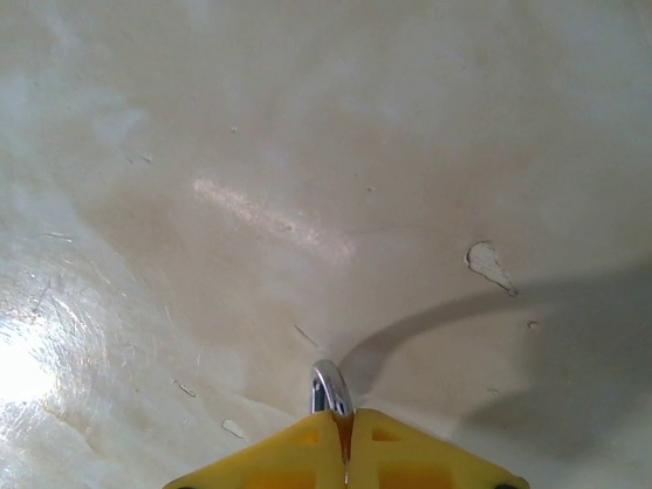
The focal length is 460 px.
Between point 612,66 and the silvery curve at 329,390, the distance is 8 cm.
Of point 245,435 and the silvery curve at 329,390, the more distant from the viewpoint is point 245,435.
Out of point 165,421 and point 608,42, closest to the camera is point 608,42.
